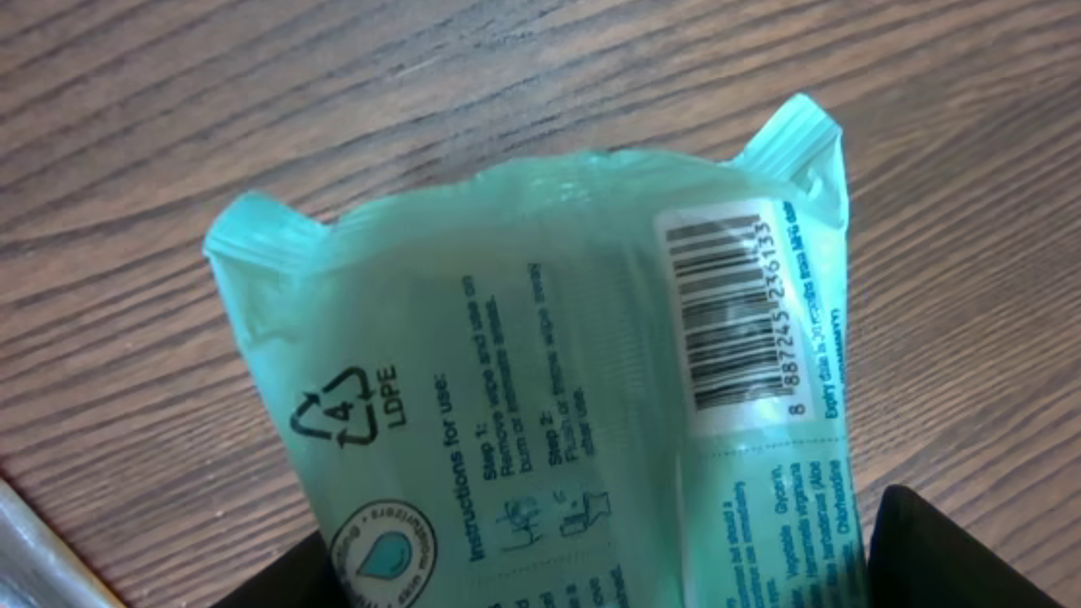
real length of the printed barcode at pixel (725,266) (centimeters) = 2.3
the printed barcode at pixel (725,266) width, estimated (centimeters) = 1.2
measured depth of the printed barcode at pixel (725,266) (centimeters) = 7.7
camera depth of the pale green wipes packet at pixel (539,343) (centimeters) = 7.2
